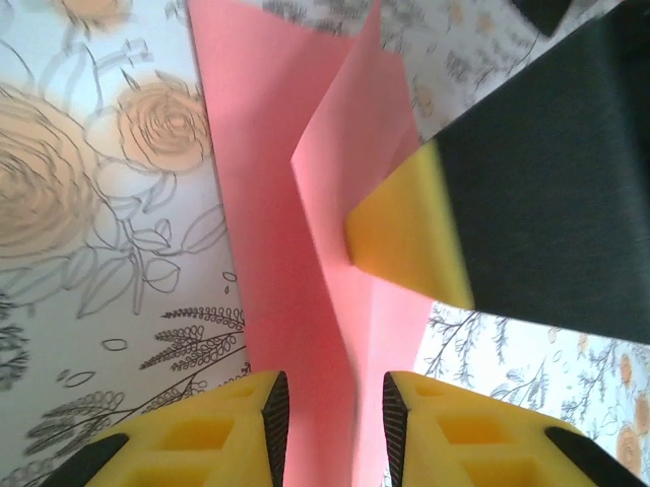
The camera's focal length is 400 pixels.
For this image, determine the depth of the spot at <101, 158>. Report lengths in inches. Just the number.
4.0
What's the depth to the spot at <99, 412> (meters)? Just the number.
0.094
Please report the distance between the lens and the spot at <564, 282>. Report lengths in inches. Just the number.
2.9
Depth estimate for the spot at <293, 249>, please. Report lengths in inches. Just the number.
5.2
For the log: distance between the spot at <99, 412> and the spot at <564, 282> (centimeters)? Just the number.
10.7
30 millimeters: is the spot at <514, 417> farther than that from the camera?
yes
